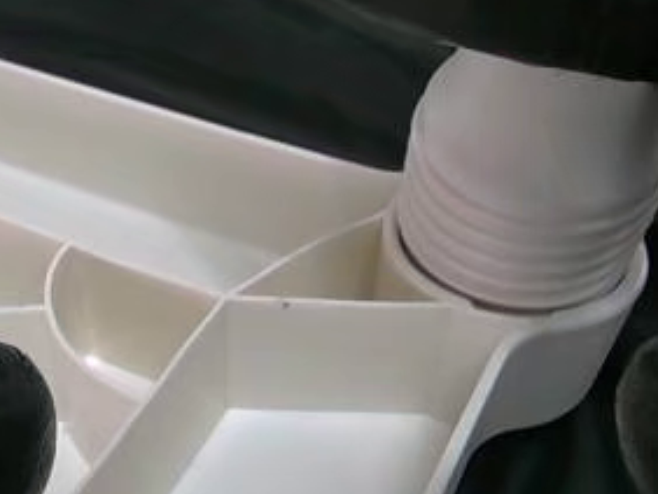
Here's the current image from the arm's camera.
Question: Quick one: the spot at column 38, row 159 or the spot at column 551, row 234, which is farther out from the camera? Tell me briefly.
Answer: The spot at column 38, row 159, by depth.

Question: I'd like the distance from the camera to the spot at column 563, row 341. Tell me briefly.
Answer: Looks like 0.180 metres.

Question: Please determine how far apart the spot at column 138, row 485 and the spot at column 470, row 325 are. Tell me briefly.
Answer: Approximately 0.066 metres.

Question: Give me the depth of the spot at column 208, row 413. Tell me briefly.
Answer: I'd estimate 0.175 metres.

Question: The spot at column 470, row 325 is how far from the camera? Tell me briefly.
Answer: About 0.175 metres.

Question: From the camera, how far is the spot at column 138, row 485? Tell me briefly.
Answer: Roughly 0.157 metres from the viewpoint.

